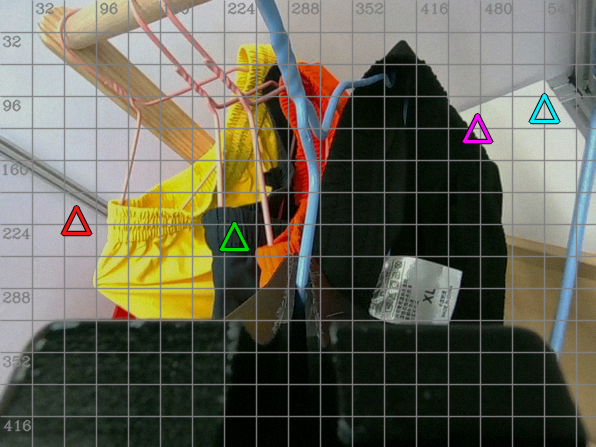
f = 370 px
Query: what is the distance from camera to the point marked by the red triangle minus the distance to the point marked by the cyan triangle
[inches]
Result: approximately 14.1 inches
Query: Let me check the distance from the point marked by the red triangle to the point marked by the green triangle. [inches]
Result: approximately 36.7 inches
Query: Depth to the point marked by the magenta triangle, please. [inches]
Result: approximately 28.1 inches
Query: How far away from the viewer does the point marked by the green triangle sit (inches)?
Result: approximately 11.5 inches
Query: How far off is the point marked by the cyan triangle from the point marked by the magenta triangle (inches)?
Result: approximately 4.5 inches
